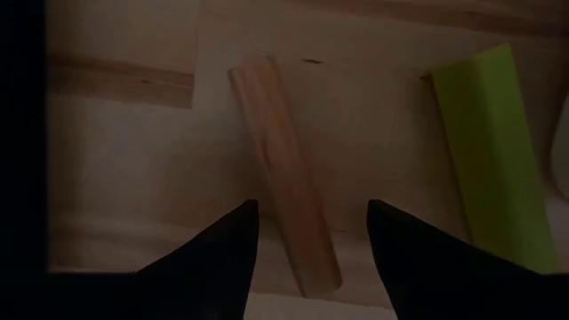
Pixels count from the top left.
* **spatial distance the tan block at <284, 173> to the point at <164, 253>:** 5.9 centimeters
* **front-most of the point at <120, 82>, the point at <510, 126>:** The point at <510, 126>
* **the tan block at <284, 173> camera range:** 10.6 centimeters
